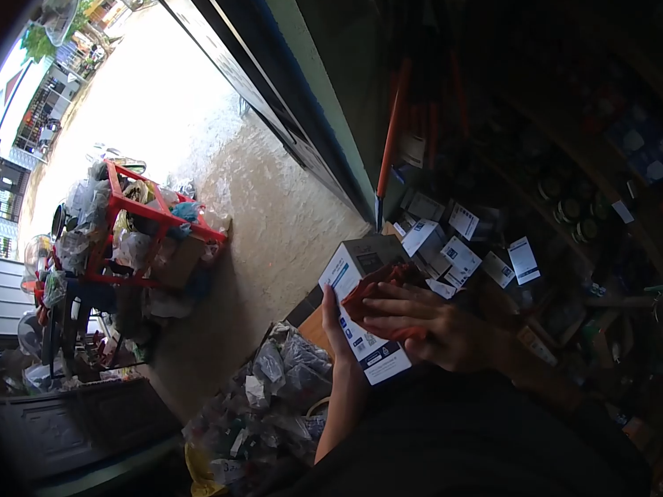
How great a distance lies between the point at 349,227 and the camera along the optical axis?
150.5cm

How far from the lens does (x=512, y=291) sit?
989mm

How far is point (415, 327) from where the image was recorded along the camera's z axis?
26.2 centimetres

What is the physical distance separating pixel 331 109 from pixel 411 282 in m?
0.364

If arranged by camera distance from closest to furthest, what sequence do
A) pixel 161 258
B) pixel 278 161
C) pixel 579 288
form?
pixel 579 288 < pixel 161 258 < pixel 278 161

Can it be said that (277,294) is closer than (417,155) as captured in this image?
No

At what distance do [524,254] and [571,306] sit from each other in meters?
0.400

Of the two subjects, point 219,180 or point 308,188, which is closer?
point 308,188

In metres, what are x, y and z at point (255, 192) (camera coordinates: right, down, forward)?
(-0.507, -0.365, 1.714)

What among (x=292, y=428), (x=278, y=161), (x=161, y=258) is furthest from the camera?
(x=278, y=161)

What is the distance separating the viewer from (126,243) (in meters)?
1.055

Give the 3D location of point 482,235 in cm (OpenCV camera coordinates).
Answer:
(59.5, -5.2, 95.3)

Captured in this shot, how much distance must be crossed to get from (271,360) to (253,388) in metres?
0.185

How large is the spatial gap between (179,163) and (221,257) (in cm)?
105.1

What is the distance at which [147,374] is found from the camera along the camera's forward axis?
178.2 centimetres

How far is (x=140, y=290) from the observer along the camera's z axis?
1.486 metres

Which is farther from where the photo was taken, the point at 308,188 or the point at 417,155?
the point at 308,188

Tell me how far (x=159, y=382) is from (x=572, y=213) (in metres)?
2.787

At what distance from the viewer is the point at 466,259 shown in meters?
0.936

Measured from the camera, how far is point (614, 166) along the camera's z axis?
1.144 feet

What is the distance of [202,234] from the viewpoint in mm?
1505

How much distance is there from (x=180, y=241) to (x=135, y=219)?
1.014 feet

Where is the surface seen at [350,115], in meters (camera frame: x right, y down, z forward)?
(0.030, -0.259, 0.482)
